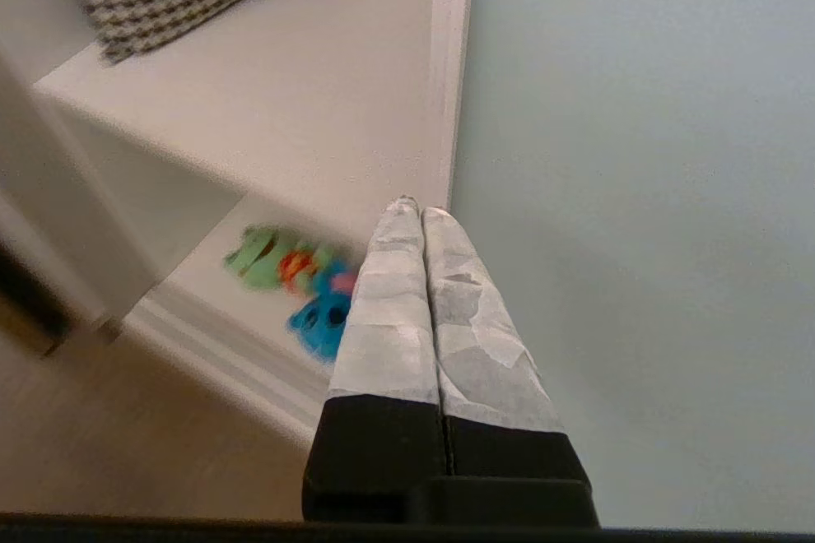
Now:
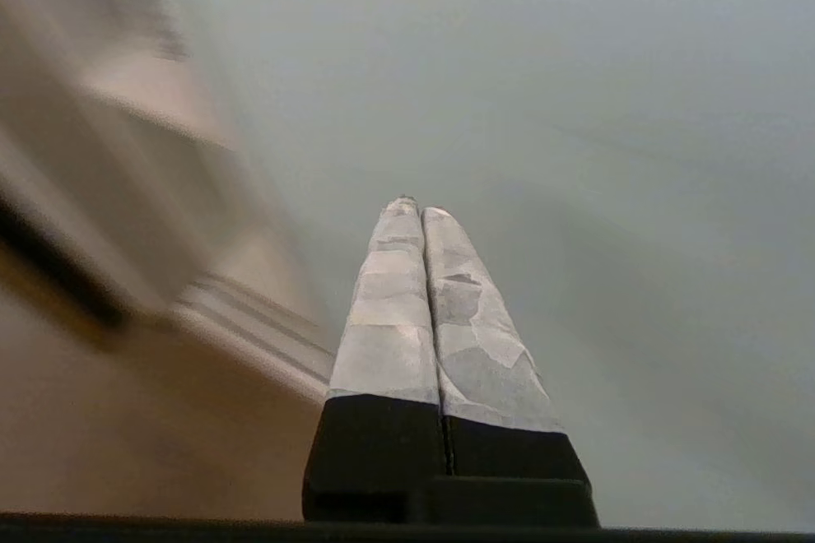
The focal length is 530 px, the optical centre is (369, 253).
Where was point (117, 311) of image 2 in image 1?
[63, 318]
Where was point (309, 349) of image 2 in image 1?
[252, 357]
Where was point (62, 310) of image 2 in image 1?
[3, 314]
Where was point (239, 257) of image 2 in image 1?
[188, 267]
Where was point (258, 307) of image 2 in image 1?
[205, 316]
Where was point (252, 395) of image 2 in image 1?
[195, 404]
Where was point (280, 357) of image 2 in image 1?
[223, 365]
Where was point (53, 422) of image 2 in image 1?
out of view
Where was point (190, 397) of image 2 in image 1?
[132, 406]
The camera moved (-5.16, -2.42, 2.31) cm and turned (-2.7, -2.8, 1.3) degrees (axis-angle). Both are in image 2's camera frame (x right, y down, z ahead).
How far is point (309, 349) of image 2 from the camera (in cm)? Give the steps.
Same point in image 1: (252, 357)
Lens distortion: small
Corrected for the turn = (252, 357) rotated by (2.7, 2.8, -1.3) degrees = (282, 333)
Disparity in x = 282 - 309 = -27 px
Pixels from centre = 282 - 369 = -87 px
Depth = (focal length · move right - pixels from centre · move ahead) / disparity = (530 · (-5.16) - (-87) · 2.31) / (-27) = (-2734.8 - (-200.97)) / (-27) = -2533.83 / (-27) = 93.8 cm
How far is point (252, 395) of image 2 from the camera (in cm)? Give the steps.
Same point in image 1: (195, 404)
Lens distortion: small
Corrected for the turn = (195, 404) rotated by (2.7, 2.8, -1.3) degrees = (228, 379)
Disparity in x = 228 - 252 = -24 px
Pixels from centre = 228 - 369 = -141 px
Depth = (focal length · move right - pixels from centre · move ahead) / disparity = (530 · (-5.16) - (-141) · 2.31) / (-24) = (-2734.8 - (-325.71)) / (-24) = -2409.09 / (-24) = 100.4 cm
